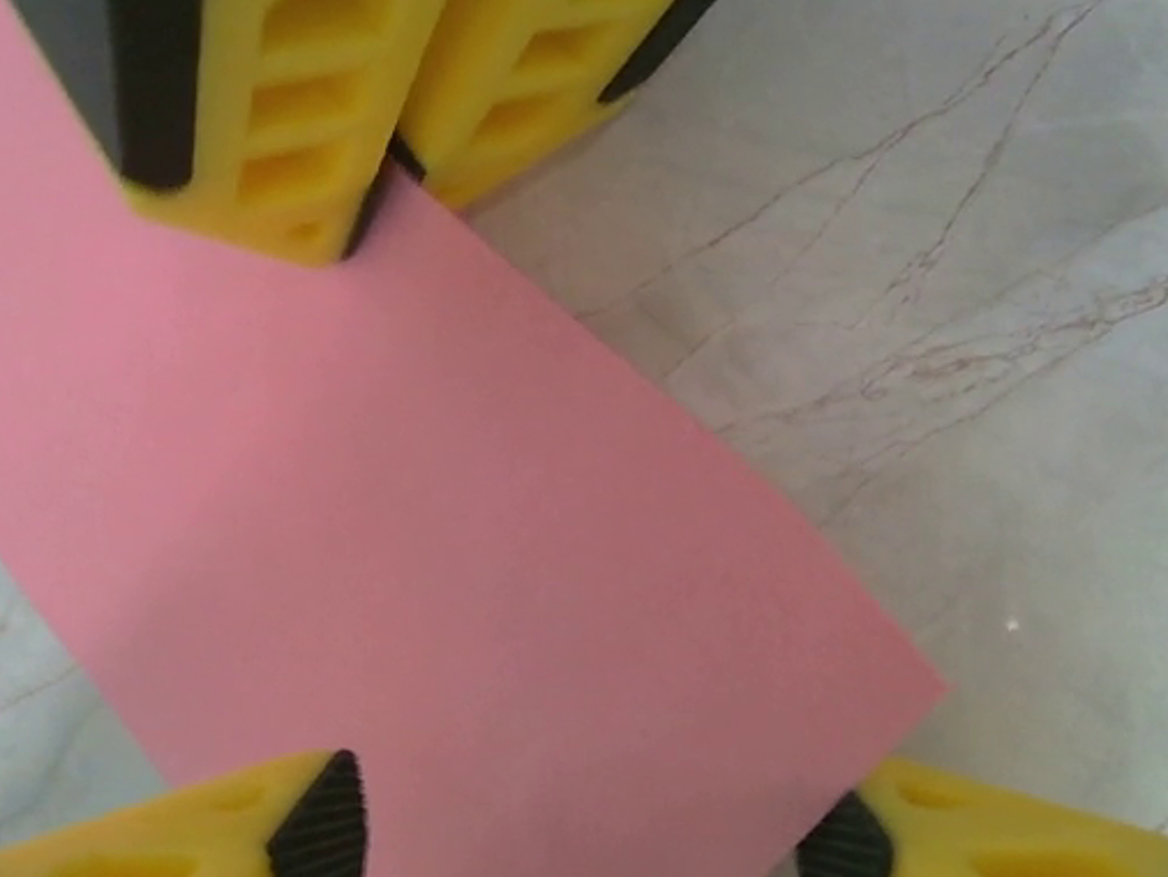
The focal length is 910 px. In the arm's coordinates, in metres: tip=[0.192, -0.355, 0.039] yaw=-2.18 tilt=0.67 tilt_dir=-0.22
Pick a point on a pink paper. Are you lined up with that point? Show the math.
Pink paper: at (437, 508)
Going straight down, the gripper lands at: (591, 788)
Error right in the picture ~ -0.018 m
Error up in the picture ~ 0.030 m
Picture right, in the arm's axes = (cos(yaw), sin(yaw)) = (cos(-2.18), sin(-2.18)) = (-0.572, -0.820)
Picture up, in the arm's axes = (-sin(yaw), cos(yaw)) = (0.820, -0.572)
Move = error right * picture right + error up * picture up = -0.018 * (-0.572, -0.820) + 0.030 * (0.820, -0.572) = (0.035, -0.002) m
Target = tip + move = (0.192, -0.355) + (0.035, -0.002) = (0.227, -0.357) m
Distance to move = sqrt(0.035**2 + (-0.002)**2) = 0.035 m
Lined up (within 0.02 m)? 0.035 >= 0.02, so no
